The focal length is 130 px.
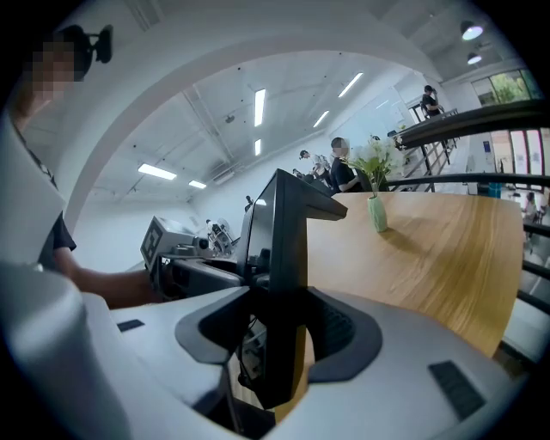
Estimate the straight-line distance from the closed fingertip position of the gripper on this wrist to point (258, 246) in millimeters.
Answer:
33

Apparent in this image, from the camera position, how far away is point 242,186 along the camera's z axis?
529.1cm

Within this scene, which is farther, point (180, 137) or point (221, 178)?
point (221, 178)

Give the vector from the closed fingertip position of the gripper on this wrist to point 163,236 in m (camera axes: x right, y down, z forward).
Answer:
(-0.146, -0.033, 0.036)

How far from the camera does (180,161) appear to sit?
307.3cm

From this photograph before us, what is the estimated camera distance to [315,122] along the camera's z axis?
4782 mm

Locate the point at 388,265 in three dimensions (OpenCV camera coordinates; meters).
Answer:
(0.291, 0.113, 0.269)

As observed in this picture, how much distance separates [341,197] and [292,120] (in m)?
4.92

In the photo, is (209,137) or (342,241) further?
(209,137)

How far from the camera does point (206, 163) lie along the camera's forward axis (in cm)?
411.2

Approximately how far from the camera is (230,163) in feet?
16.19

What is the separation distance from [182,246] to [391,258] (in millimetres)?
470

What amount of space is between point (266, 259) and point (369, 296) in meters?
0.29

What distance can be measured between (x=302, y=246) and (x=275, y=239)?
0.83 inches

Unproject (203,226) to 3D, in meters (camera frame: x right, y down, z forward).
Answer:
(-3.211, 0.201, 5.235)

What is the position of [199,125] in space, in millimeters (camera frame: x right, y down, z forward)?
(-1775, -2239, 2327)

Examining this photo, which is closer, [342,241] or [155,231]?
[155,231]

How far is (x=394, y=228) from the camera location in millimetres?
360

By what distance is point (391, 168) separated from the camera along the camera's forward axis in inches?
10.24

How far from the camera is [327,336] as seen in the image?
6.1 centimetres

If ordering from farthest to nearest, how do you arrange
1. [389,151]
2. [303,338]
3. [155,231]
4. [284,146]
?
[284,146]
[389,151]
[155,231]
[303,338]

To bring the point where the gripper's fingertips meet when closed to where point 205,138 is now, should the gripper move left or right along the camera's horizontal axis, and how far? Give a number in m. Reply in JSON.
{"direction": "left", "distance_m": 1.883}

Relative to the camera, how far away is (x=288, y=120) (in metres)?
4.11

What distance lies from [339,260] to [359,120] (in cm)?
593.5

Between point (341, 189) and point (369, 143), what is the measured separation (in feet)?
4.49

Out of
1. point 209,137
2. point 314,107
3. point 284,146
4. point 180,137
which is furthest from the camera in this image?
point 284,146

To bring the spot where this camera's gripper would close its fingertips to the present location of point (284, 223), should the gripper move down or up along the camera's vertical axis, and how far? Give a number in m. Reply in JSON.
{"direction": "up", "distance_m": 0.052}
